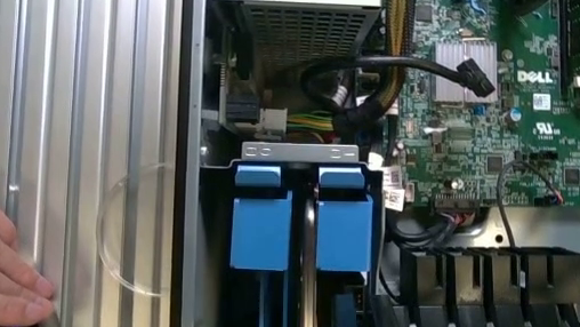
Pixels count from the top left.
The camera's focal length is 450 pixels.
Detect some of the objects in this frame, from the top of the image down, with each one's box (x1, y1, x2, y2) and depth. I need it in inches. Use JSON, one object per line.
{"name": "silver heatsink", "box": [434, 38, 498, 104], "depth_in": 12.3}
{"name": "black power cable", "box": [299, 56, 496, 111], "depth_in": 9.9}
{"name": "black power cable", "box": [385, 114, 398, 164], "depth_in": 10.3}
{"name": "black power cable", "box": [496, 160, 562, 247], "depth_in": 12.5}
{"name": "black power cable", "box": [386, 210, 449, 247], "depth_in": 11.9}

